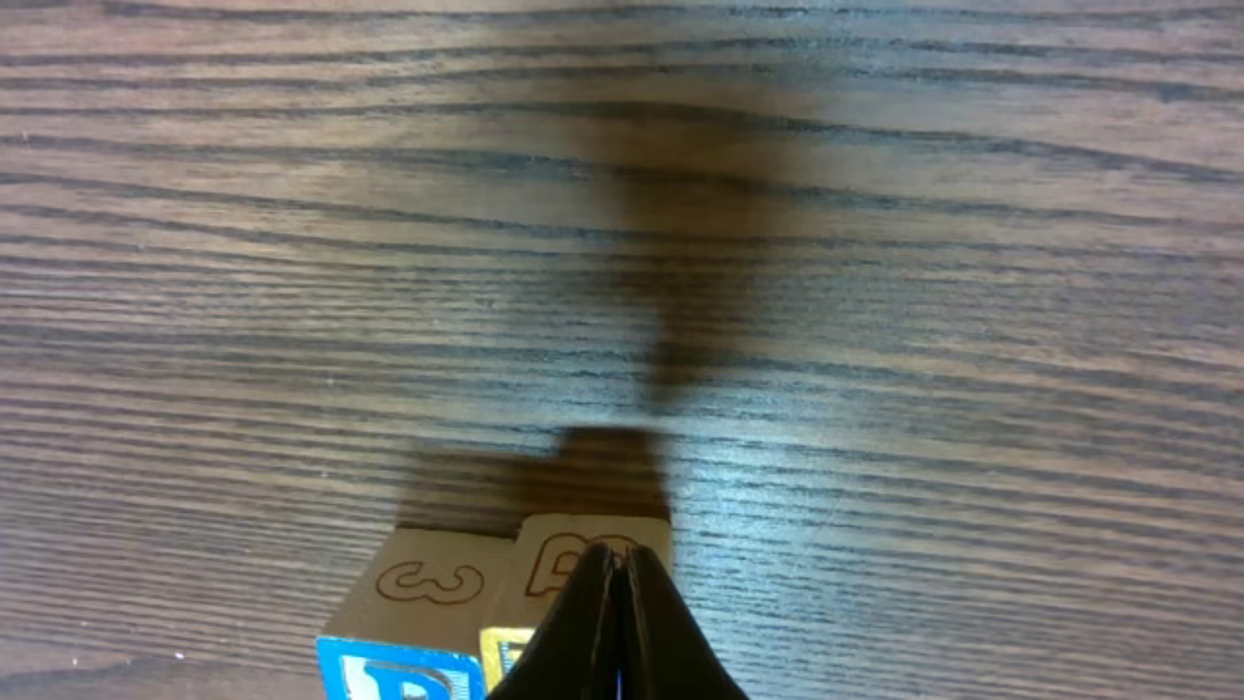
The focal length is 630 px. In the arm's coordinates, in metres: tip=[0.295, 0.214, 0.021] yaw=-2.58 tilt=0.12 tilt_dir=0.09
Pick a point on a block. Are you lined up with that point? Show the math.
Block: pixel (399, 638)
Spot straight below the gripper: (632, 473)
Offset right in the picture ≈ -0.037 m
Offset up in the picture ≈ -0.019 m
Picture right, in the arm's axes = (cos(yaw), sin(yaw)) = (cos(-2.58), sin(-2.58)) = (-0.846, -0.533)
Picture up, in the arm's axes = (-sin(yaw), cos(yaw)) = (0.533, -0.846)
Move = offset right × picture right + offset up × picture up = -0.037 × (-0.846, -0.533) + (-0.019) × (0.533, -0.846) = (0.021, 0.036) m
Target = tip + move = (0.295, 0.214) + (0.021, 0.036) = (0.316, 0.250) m
Length of the move = √(0.021² + 0.036²) = 0.042 m
Lined up (within 0.02 m)? 0.042 ≥ 0.02, so no
